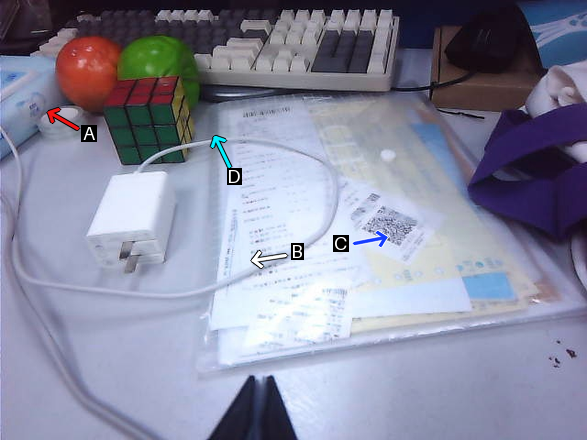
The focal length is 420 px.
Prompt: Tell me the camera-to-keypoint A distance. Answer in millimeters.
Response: 429 millimeters

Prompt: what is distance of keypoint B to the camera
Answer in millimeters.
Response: 271 millimeters

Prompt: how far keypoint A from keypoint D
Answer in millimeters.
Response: 181 millimeters

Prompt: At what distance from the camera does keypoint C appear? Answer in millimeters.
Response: 277 millimeters

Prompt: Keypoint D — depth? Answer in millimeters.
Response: 403 millimeters

